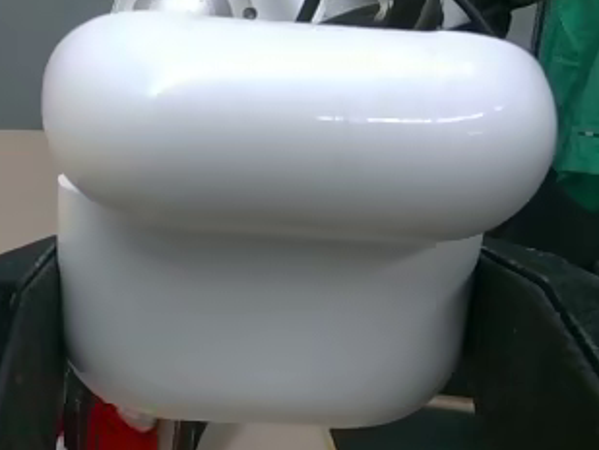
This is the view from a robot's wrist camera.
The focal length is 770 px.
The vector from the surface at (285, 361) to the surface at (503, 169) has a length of 3 cm.
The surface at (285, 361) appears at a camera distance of 9 cm.
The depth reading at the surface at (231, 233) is 8 cm.
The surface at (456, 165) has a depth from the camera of 7 cm.
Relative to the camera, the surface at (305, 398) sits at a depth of 9 cm.
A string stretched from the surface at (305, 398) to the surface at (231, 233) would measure 2 cm.
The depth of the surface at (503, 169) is 8 cm.
